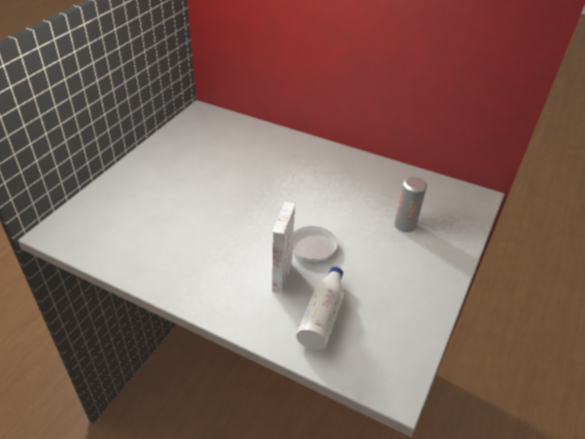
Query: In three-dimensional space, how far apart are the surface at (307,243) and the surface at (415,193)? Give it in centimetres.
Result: 26.9
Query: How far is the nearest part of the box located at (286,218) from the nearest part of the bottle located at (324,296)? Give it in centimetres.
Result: 6.8
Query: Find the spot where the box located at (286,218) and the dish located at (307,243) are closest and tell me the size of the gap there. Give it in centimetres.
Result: 1.6
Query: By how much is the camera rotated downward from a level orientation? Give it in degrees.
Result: 42
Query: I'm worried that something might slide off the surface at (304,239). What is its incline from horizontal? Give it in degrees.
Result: 1
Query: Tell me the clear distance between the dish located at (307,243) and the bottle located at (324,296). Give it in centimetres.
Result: 4.8
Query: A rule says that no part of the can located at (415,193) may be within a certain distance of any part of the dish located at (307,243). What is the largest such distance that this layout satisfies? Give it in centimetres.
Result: 15.9
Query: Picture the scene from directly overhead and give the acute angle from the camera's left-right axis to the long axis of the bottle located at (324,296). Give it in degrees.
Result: 72
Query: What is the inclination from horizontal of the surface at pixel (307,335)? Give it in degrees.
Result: 89
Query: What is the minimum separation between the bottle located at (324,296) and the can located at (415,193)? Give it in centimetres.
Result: 22.5
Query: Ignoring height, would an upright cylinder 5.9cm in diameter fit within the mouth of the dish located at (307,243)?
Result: yes
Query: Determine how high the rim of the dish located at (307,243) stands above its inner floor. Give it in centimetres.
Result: 1.5
